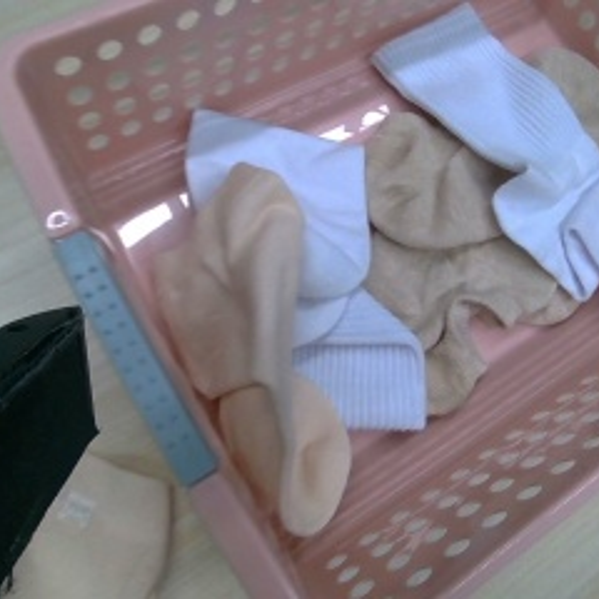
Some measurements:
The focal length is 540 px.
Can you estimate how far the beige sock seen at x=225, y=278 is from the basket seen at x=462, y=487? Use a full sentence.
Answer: distance from the basket seen at x=462, y=487 to the beige sock seen at x=225, y=278 is roughly 12.1 cm
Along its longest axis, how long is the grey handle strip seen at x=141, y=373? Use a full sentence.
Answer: The overall length of the grey handle strip seen at x=141, y=373 works out to 7.8 cm.
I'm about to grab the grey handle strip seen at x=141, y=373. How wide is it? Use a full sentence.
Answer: The true width of the grey handle strip seen at x=141, y=373 is 1.1 cm.
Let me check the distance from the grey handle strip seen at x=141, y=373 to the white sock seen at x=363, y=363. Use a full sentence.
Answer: The grey handle strip seen at x=141, y=373 and the white sock seen at x=363, y=363 are 10.8 cm apart.
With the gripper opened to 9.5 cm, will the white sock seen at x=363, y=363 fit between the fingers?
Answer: yes
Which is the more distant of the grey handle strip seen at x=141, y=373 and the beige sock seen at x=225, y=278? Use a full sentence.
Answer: Between the grey handle strip seen at x=141, y=373 and the beige sock seen at x=225, y=278, the one lying at greater depth is the beige sock.
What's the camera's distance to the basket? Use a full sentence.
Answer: The basket lies at roughly 20.7 cm from the camera.
